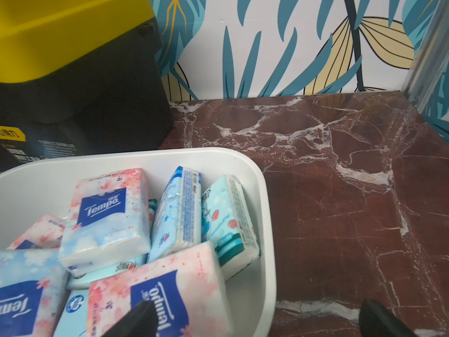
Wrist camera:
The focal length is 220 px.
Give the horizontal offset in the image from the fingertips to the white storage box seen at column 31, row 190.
0.210 meters left.
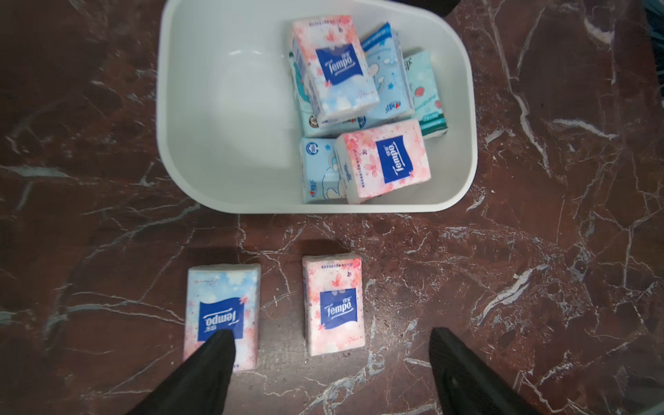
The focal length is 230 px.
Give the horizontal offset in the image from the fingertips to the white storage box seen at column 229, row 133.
0.094 meters left.
